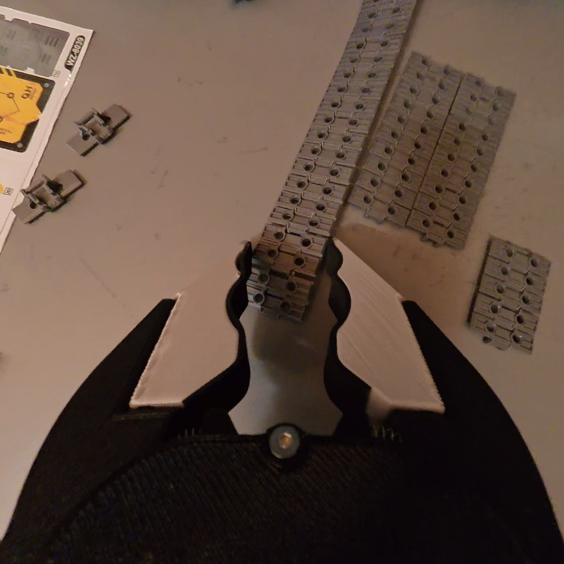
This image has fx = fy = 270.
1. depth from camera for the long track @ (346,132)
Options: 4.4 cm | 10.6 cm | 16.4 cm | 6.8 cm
16.4 cm
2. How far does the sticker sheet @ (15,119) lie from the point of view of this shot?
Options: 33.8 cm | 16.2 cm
16.2 cm
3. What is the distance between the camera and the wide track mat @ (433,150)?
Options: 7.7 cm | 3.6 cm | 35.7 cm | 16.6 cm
16.6 cm
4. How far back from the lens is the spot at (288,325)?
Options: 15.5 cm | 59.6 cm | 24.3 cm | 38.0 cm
15.5 cm
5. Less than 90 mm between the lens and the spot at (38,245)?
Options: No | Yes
No
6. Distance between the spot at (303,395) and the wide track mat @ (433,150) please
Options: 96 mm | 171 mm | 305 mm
171 mm
